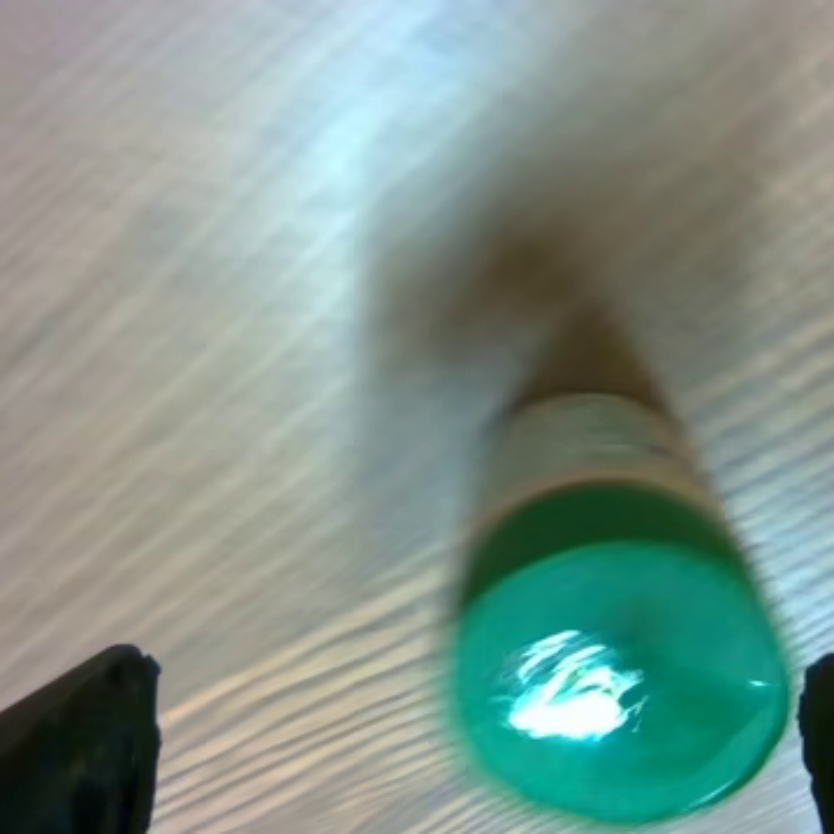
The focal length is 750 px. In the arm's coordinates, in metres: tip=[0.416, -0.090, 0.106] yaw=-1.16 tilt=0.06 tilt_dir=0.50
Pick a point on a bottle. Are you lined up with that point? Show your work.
Bottle: at (619, 663)
Where the gripper would land: (498, 517)
Gap right in the image ≈ 0.020 m
Gap up in the image ≈ -0.016 m
Image right, in the arm's axes = (cos(yaw), sin(yaw)) = (cos(-1.16), sin(-1.16)) = (0.399, -0.917)
Image up, in the arm's axes = (-sin(yaw), cos(yaw)) = (0.917, 0.399)
Move = gap right * image right + gap up * image up = 0.020 * (0.399, -0.917) + (-0.016) * (0.917, 0.399) = (-0.007, -0.025) m
Target = tip + move = (0.416, -0.090) + (-0.007, -0.025) = (0.409, -0.115) m
Length of the move = sqrt((-0.007)^2 + (-0.025)^2) = 0.026 m
Lined up (within 0.02 m)? 0.026 >= 0.02, so no
